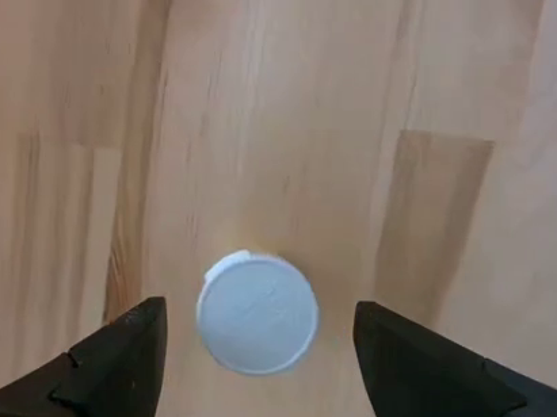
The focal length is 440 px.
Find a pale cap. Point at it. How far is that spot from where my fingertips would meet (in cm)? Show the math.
Where the fingertips would meet: at (267, 324), depth ≈ 11.0 cm
Pale cap: at (256, 312), depth ≈ 9.9 cm
Ahead = object depth − fingertip depth = 9.9 − 11.0 = -1.1 cm
Right of the fingertips ≈ -0.3 cm
Down from the fingertips ≈ -0.4 cm
Total distance = √(ahead² + right² + down²) = √((-1.1)² + (-0.3)² + (-0.4)²) = 1.2 cm
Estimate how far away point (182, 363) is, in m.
0.162
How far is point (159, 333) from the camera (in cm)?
9.7
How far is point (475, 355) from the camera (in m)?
0.075
